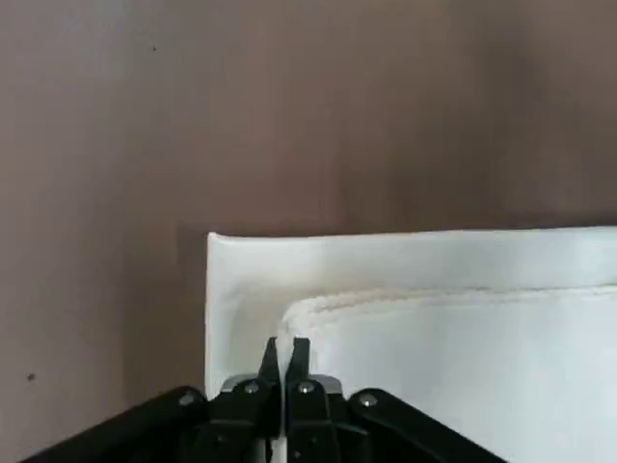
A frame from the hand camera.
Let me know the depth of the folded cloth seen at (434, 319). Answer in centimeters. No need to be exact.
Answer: Approx. 21 cm.
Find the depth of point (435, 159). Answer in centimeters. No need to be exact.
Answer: Approx. 23 cm.
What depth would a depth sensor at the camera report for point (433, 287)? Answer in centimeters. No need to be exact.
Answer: Approx. 21 cm.
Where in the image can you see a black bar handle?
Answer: I can't spot any black bar handle.
